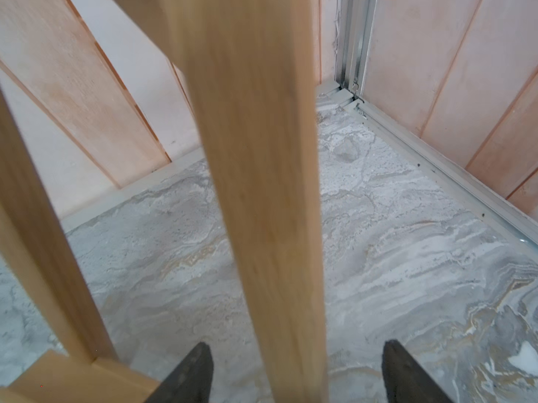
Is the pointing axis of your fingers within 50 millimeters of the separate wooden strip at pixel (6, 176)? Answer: no
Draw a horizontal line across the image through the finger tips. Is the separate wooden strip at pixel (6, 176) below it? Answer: no
